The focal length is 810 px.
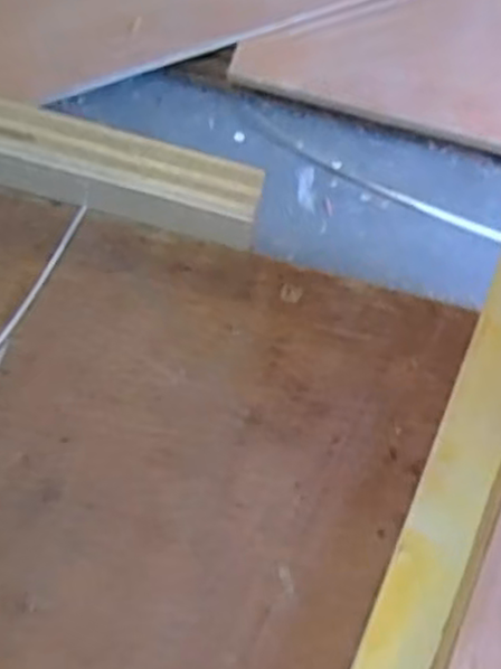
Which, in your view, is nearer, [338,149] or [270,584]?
[270,584]

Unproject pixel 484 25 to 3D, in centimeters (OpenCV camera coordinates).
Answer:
(33.0, -43.5, 117.6)

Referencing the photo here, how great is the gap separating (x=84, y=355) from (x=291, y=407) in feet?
0.27

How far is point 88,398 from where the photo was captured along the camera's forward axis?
0.30 m

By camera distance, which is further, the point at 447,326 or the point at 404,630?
the point at 447,326

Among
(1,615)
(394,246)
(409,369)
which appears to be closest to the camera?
(1,615)

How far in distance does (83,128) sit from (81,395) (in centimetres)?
9.9

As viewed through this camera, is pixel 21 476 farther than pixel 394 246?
No

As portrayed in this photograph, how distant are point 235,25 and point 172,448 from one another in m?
1.00

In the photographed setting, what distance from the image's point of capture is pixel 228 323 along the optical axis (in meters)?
0.32

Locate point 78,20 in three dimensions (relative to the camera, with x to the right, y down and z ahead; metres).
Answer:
(-0.248, -0.451, 1.174)

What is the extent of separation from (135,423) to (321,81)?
0.93m

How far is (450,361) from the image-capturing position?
31.8 cm

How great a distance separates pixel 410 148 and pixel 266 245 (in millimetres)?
244

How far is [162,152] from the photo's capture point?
11.49 inches

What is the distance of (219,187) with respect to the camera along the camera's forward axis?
0.957ft

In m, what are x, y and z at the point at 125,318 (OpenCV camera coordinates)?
(-0.049, -0.006, 0.316)

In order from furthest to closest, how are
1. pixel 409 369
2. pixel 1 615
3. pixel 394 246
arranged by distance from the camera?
pixel 394 246 > pixel 409 369 > pixel 1 615

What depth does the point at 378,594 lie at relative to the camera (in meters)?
0.29

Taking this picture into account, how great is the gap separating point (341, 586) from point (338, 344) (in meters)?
0.09

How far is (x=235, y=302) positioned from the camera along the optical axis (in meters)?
0.32

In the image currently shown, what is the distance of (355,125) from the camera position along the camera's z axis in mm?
1164

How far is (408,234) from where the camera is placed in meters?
1.14
